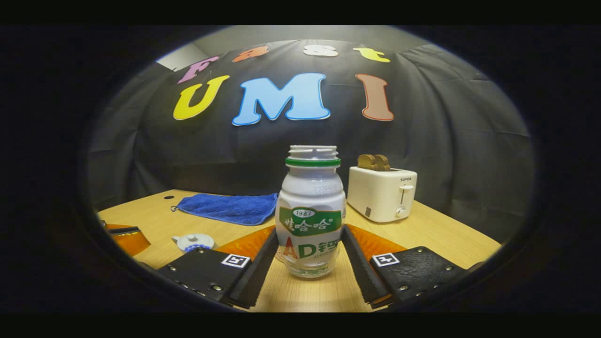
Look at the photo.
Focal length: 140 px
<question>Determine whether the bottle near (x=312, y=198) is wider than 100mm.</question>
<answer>nope</answer>
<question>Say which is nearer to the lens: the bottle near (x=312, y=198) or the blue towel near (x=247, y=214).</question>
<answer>the bottle</answer>
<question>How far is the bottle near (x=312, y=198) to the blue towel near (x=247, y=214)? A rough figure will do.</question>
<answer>33cm</answer>
